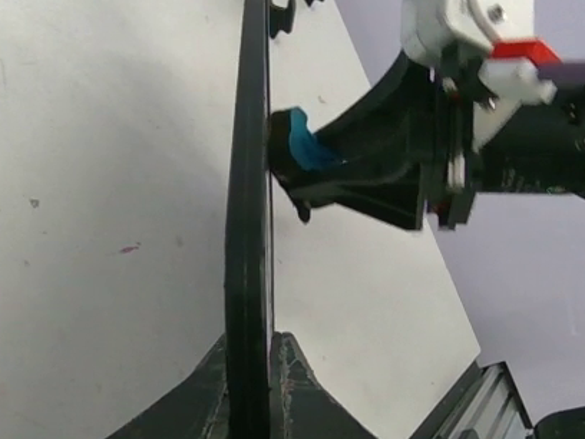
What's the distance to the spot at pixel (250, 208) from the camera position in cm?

9.9 cm

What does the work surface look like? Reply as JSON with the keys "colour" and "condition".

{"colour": "white", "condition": "marked with small stains and specks"}

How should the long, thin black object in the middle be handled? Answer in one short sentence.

Grip it firmly but gently and keep it steady so it doesn't tip or slip.

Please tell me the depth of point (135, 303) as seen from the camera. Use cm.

30.7 cm

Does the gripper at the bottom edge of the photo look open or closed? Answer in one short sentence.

It looks closed on the long, thin black object.

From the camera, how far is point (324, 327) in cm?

45.7 cm

